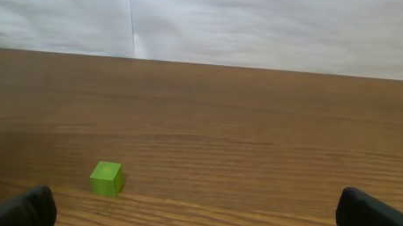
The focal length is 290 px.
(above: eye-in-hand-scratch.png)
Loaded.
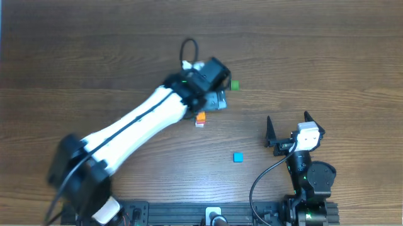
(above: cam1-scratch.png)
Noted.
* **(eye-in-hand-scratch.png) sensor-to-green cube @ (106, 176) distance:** 12.0 inches
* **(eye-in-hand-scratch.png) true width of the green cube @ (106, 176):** 1.4 inches
